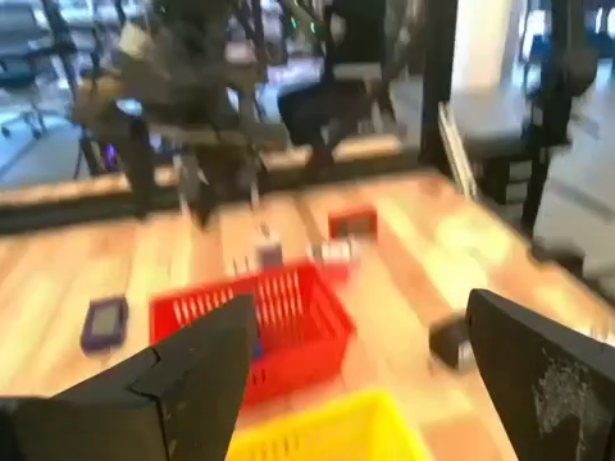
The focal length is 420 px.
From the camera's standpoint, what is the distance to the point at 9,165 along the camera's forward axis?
133.04 inches

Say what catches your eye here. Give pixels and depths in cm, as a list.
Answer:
- trays (358, 429): 27.0 cm

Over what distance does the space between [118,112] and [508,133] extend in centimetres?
69.7

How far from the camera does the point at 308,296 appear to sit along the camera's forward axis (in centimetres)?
40.8

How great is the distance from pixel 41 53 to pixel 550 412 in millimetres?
4875

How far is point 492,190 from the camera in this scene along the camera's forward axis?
2.447ft

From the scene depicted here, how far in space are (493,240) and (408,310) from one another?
0.183 m

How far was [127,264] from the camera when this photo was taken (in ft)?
1.747

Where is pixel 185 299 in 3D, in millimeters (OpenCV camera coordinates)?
(-109, 61, 376)

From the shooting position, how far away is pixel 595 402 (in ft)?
0.197

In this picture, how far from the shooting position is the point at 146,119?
35.4cm

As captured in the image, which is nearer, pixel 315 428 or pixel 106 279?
pixel 315 428

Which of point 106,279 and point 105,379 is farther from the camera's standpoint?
point 106,279

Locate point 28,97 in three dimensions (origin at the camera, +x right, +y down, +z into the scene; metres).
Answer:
(-2.684, -1.278, 4.115)

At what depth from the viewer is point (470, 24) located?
3.636m

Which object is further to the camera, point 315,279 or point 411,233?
point 411,233

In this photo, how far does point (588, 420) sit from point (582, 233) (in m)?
2.304

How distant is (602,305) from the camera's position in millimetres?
398
